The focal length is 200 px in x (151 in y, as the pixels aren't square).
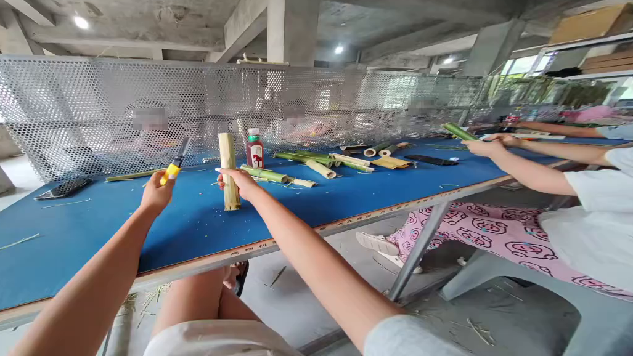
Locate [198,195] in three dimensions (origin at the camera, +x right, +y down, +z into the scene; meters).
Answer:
(-0.315, 0.068, 0.476)

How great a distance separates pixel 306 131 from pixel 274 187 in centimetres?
114.3

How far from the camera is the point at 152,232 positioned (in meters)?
0.296

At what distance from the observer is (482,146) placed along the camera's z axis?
1126mm

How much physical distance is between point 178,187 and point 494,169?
3.708 ft

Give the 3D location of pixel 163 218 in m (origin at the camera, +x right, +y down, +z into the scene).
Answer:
(-0.322, 0.121, 0.349)

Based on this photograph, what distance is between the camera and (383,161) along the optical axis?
36.66 inches

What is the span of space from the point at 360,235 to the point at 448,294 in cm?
52.9

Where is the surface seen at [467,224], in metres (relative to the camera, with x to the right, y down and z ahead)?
(0.629, 0.275, 1.190)

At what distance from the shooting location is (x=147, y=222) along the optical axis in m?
0.261

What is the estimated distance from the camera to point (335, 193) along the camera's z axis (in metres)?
0.579

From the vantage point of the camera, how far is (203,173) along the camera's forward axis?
2.180 ft

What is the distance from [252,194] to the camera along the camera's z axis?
386mm

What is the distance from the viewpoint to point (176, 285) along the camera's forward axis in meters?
0.358

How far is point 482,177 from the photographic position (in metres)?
0.876
